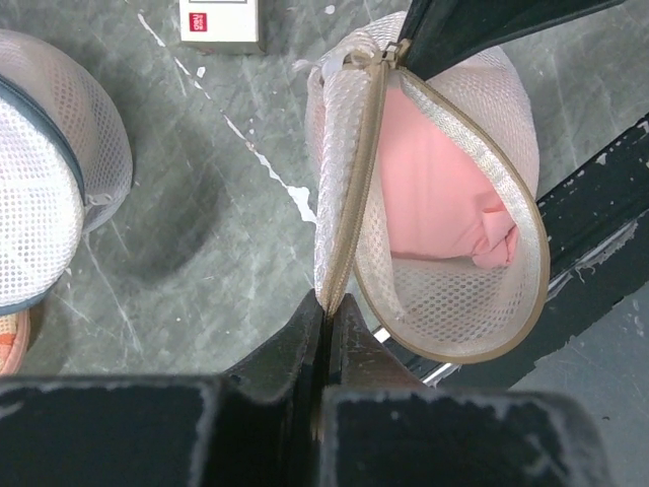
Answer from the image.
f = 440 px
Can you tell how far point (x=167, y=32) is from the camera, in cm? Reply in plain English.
Point (x=167, y=32) sits about 35.0 centimeters away.
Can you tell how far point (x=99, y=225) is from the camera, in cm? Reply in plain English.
Point (x=99, y=225) sits about 38.1 centimeters away.
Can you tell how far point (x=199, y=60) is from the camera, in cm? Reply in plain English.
Point (x=199, y=60) sits about 35.2 centimeters away.
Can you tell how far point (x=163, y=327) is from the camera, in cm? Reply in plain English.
Point (x=163, y=327) sits about 39.6 centimeters away.
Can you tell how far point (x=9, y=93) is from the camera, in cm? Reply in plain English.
Point (x=9, y=93) sits about 23.4 centimeters away.
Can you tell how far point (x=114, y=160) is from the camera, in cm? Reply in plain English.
Point (x=114, y=160) sits about 34.4 centimeters away.
